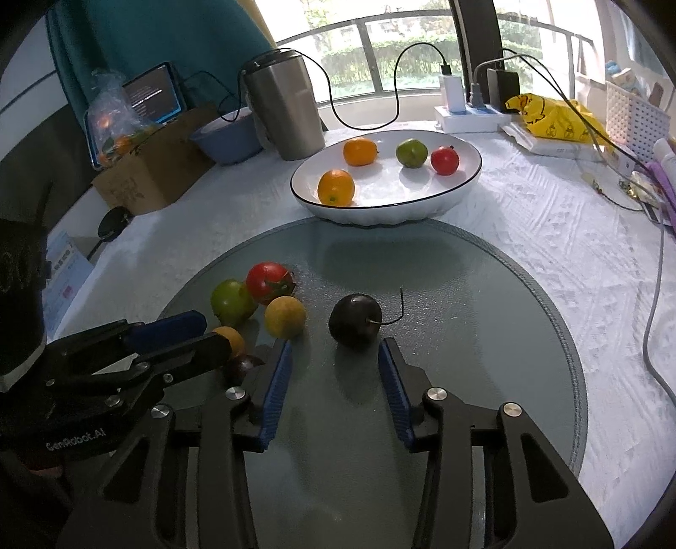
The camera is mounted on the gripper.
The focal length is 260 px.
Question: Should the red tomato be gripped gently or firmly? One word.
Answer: Gently

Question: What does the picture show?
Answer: A robot gripper reaches over a round grey mat with small fruits on it, with a white dish of more fruits behind on a table by a window.

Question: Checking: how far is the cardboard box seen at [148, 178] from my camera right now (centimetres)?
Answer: 33.6 cm

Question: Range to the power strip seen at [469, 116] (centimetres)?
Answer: 27.4 cm

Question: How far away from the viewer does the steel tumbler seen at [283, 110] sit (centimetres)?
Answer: 29.3 cm

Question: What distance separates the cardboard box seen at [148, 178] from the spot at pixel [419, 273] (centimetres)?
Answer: 43.9 cm

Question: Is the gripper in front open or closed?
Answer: The gripper is open.

